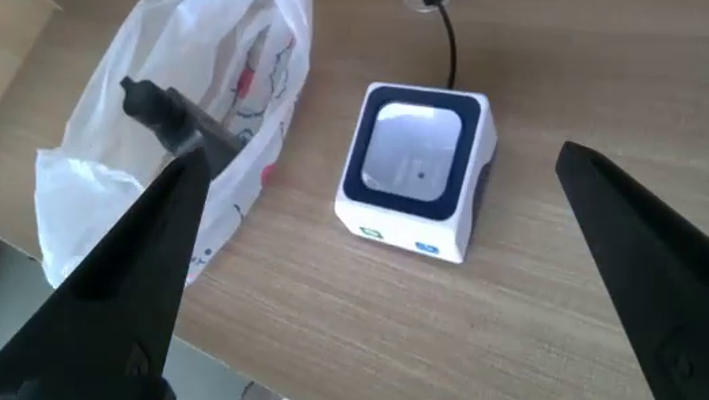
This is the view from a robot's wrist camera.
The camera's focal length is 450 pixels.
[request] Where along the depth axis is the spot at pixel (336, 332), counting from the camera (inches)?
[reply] 13.9 in
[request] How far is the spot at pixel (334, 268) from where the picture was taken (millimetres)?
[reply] 372 mm
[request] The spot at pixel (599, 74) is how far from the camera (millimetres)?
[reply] 372 mm
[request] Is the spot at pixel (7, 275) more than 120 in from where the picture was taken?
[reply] No
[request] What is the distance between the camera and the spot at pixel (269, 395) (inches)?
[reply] 14.0 in
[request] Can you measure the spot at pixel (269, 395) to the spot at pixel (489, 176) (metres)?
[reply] 0.250 m
